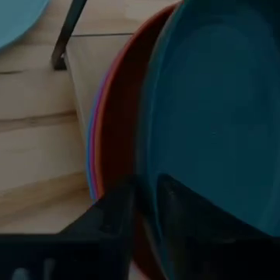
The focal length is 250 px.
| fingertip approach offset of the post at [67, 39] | 83 mm. |
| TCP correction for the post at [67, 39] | Left by 49 mm; up by 63 mm. |
